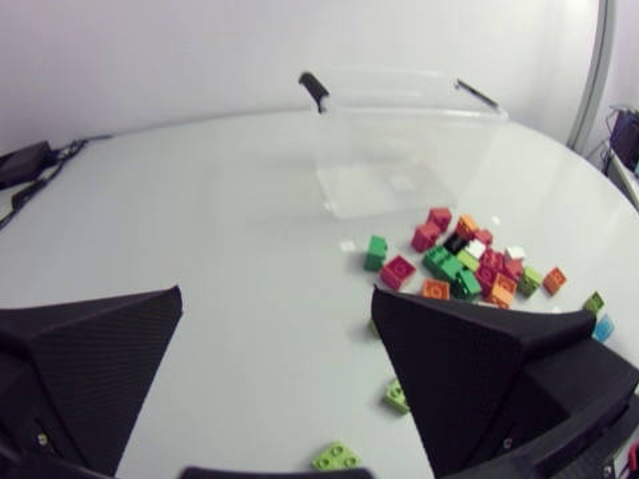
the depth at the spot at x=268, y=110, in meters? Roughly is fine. approx. 0.71 m
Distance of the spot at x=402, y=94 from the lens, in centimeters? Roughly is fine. approx. 47 cm
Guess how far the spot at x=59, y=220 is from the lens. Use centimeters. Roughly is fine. approx. 40 cm
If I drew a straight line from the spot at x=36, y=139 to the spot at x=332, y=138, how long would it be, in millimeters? approx. 843 mm
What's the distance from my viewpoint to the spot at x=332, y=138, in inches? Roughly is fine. approx. 13 in
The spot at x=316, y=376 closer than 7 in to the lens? nope
